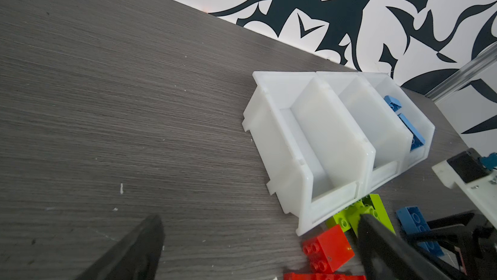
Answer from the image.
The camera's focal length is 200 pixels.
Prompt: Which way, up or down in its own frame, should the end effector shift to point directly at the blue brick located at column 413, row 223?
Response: down

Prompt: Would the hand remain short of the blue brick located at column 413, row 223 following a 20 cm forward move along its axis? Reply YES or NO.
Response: NO

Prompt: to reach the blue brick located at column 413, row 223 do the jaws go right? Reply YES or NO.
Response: YES

